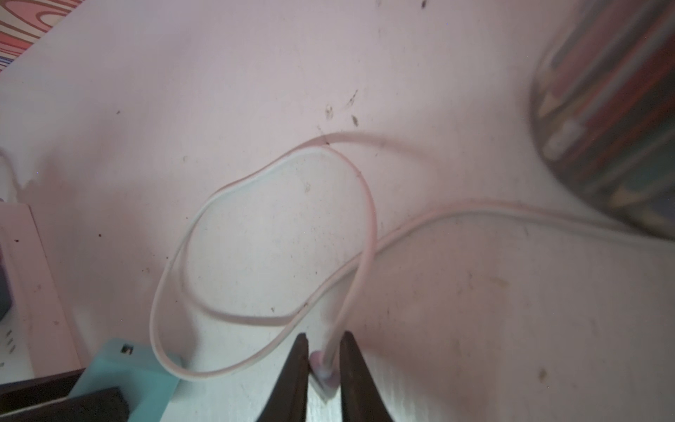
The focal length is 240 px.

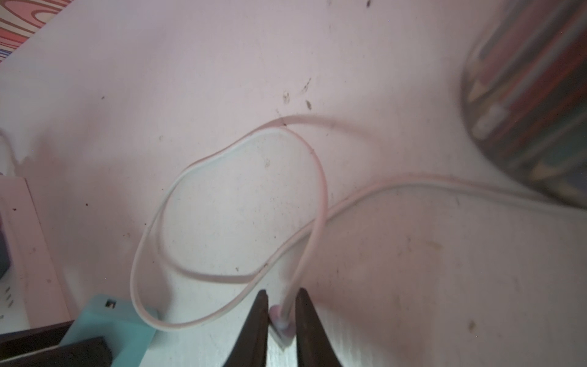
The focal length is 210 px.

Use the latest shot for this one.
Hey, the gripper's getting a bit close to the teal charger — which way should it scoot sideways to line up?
Left.
